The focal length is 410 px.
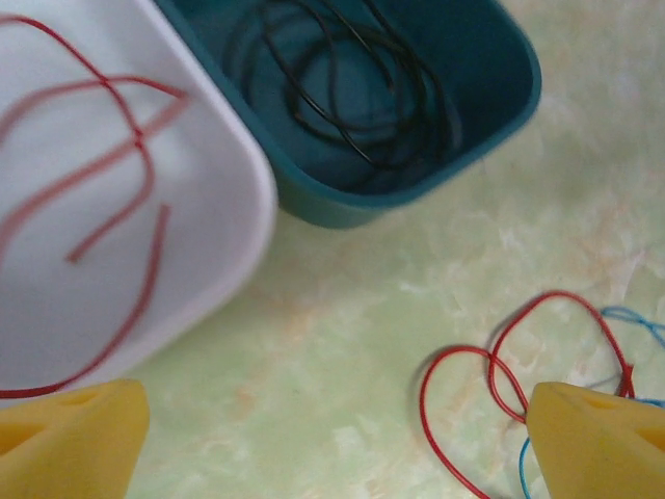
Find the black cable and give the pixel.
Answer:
(348, 119)

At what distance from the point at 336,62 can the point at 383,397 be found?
20.9 centimetres

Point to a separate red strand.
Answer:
(154,269)

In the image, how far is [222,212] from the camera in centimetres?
21.2

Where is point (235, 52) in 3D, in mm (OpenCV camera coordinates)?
(-60, -122, 252)

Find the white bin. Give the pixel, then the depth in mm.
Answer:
(219, 208), 213 mm

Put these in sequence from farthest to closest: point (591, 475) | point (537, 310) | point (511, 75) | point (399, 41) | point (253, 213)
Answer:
point (399, 41) → point (537, 310) → point (511, 75) → point (253, 213) → point (591, 475)

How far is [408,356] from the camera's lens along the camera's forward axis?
0.225 m

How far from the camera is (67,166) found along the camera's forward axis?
210 millimetres

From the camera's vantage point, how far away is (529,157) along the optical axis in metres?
0.285

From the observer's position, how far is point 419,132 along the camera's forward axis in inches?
10.38

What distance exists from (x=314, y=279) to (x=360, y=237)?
0.037m

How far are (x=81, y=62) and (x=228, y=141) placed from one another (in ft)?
0.406

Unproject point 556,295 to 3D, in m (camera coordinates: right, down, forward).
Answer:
(0.142, 0.030, 0.257)

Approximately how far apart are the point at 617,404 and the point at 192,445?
175mm

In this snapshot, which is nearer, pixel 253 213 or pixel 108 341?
pixel 253 213

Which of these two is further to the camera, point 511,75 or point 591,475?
point 511,75

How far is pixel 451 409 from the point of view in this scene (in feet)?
0.726

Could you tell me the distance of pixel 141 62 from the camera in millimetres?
209

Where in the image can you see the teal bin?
(416, 191)

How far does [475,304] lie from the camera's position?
243 mm
